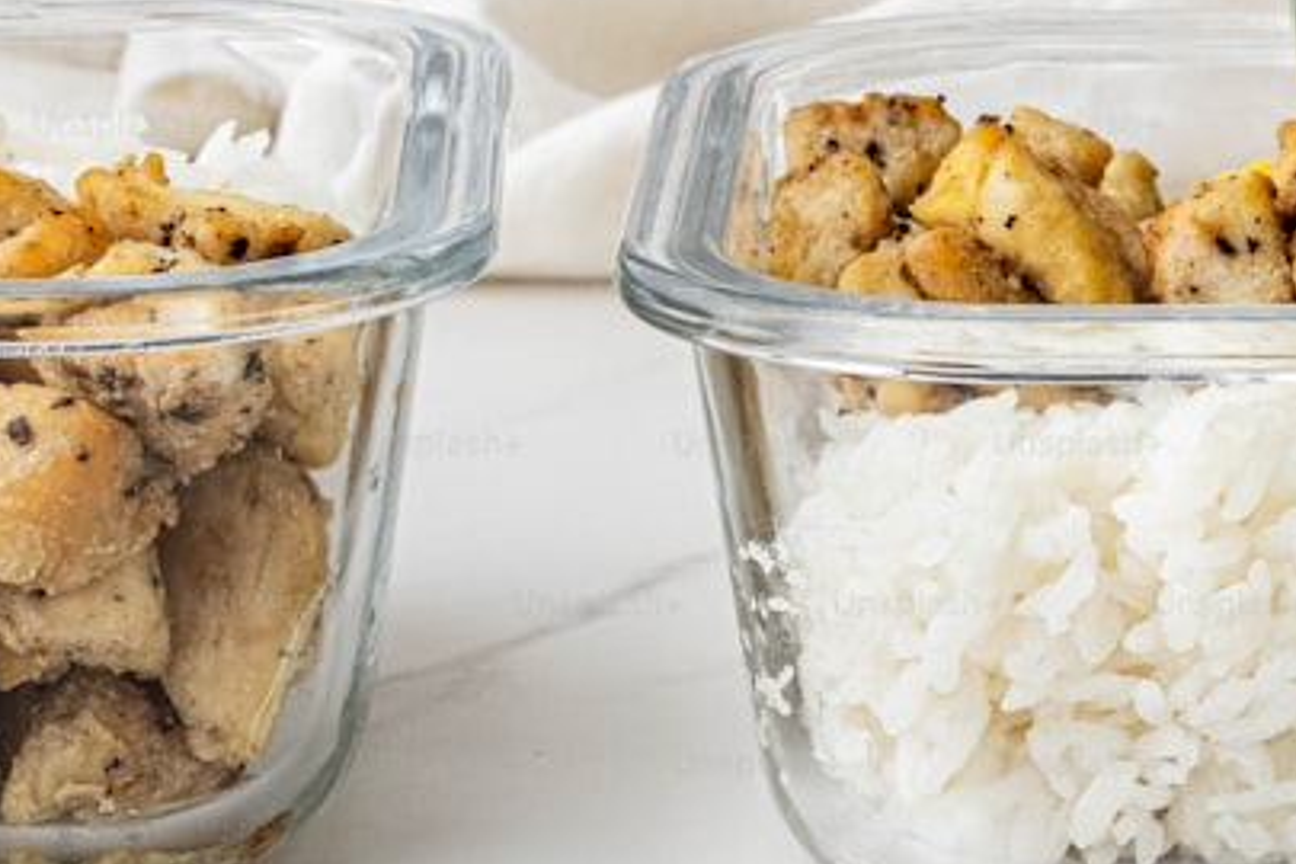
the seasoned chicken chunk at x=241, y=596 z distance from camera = 58.9 centimetres
